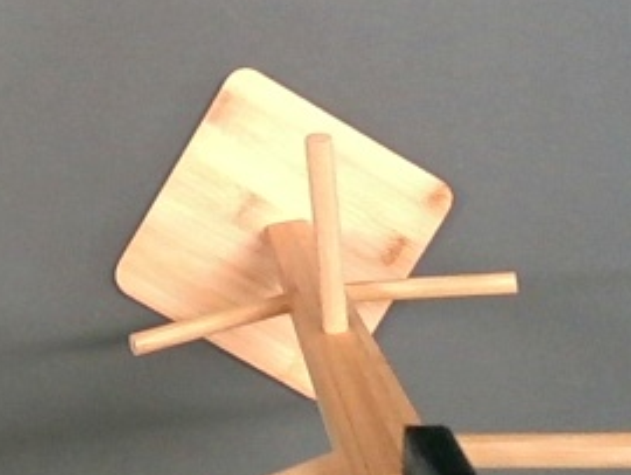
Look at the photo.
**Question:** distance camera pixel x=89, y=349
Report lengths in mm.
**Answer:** 576 mm

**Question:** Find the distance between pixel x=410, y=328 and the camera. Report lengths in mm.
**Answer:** 601 mm

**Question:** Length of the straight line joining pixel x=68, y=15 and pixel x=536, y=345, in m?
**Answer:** 0.362 m

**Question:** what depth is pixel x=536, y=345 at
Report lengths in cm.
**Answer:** 61.5 cm

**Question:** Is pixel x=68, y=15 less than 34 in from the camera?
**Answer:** yes

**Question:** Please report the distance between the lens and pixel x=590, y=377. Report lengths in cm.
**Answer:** 62.5 cm

